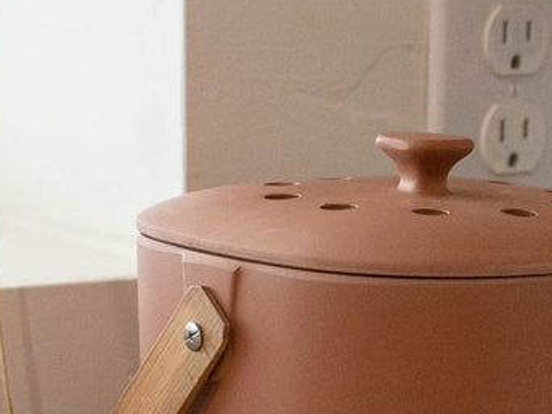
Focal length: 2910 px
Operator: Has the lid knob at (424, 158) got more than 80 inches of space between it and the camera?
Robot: No
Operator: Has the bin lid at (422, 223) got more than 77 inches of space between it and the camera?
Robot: No
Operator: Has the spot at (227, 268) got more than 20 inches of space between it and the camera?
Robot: Yes
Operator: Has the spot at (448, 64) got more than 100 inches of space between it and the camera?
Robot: No
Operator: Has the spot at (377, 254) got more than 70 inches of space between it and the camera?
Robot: No
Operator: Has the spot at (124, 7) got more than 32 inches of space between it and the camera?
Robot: Yes
